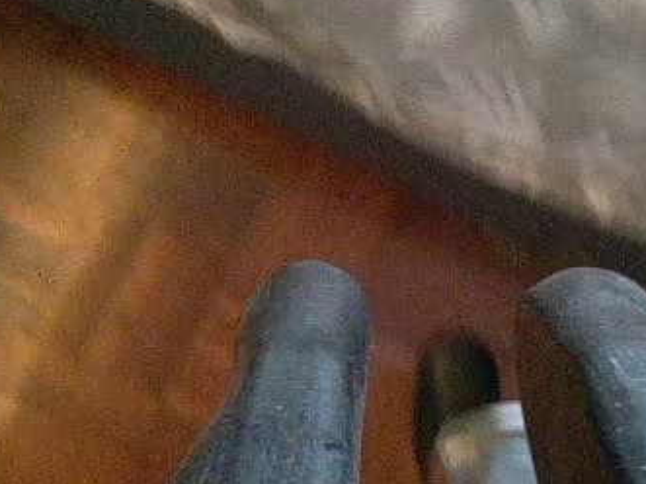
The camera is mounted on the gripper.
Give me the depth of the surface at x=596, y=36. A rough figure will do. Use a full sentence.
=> Seen from the camera, the surface at x=596, y=36 lies at a depth of 31 cm.
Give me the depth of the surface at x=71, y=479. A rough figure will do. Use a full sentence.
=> Seen from the camera, the surface at x=71, y=479 lies at a depth of 67 cm.
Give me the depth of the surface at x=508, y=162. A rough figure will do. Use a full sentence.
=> Seen from the camera, the surface at x=508, y=162 lies at a depth of 45 cm.
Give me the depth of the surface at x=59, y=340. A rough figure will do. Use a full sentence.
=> Seen from the camera, the surface at x=59, y=340 lies at a depth of 67 cm.
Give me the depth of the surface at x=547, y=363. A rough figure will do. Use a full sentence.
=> Seen from the camera, the surface at x=547, y=363 lies at a depth of 9 cm.
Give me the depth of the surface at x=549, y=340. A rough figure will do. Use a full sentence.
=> Seen from the camera, the surface at x=549, y=340 lies at a depth of 9 cm.
